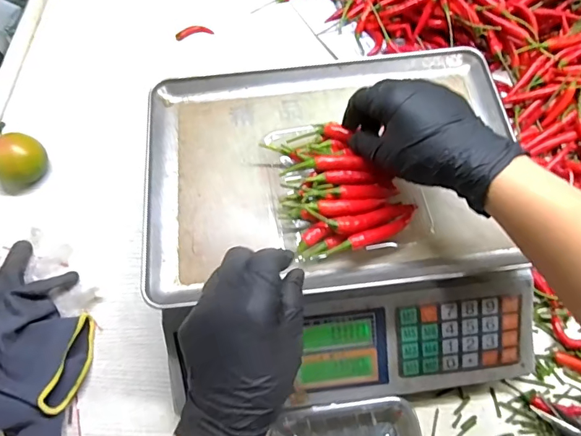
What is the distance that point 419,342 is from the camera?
39.7cm

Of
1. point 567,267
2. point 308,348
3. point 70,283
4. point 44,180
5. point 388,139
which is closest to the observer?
point 567,267

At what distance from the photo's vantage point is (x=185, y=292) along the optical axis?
36.3cm

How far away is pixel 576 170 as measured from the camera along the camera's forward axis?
52.1cm

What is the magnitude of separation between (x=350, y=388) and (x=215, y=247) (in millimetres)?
180

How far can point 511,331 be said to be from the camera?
0.40 m

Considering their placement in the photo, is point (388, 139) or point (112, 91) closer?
point (388, 139)

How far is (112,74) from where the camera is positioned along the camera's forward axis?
62.0cm

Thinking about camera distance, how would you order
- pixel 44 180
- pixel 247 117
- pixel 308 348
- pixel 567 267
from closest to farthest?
1. pixel 567 267
2. pixel 308 348
3. pixel 247 117
4. pixel 44 180

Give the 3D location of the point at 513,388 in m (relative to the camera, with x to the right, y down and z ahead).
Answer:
(0.218, 0.166, 0.431)

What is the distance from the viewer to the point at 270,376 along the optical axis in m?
0.27

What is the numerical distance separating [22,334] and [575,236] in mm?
480

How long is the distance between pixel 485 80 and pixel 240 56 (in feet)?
1.12

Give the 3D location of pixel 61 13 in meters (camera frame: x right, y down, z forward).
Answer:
(-0.339, -0.303, 0.664)

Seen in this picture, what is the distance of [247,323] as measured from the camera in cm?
26.4

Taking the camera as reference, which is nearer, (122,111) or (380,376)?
(380,376)

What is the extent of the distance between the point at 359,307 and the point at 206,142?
0.21 m

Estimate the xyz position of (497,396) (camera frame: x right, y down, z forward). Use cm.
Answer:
(20.2, 17.5, 43.2)

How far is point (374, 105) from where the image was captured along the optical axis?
325mm

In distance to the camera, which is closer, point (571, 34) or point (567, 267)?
point (567, 267)

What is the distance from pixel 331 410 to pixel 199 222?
20.8 cm

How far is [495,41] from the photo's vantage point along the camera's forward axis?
566 millimetres

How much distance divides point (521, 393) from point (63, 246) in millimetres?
510
